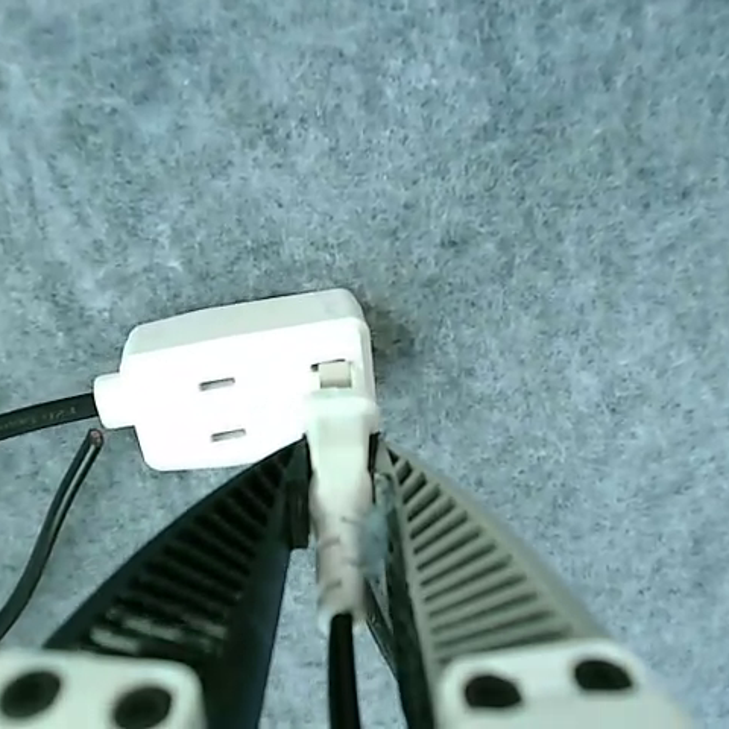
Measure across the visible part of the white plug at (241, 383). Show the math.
Real span ≈ 6.0 cm
Edges: (98, 408), (370, 362)
Apparent span = √((370 - 98)² + (408 - 362)²) = 276 px
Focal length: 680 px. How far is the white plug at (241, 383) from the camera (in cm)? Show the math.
Depth = focal length × real span / apparent span = 680 × 6.0 / 276 = 14.8 cm
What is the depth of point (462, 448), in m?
0.173
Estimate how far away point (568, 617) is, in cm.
8.7
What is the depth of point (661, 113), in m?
0.142
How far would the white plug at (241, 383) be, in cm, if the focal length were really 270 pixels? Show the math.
Depth = focal length × real span / apparent span = 270 × 6.0 / 276 = 5.9 cm
